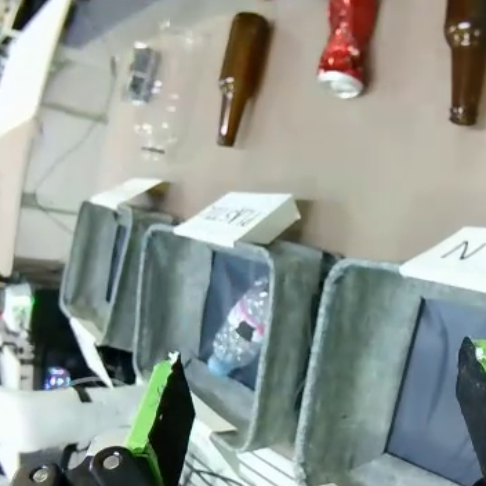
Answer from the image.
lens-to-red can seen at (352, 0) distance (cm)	52.2
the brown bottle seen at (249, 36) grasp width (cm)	5.5
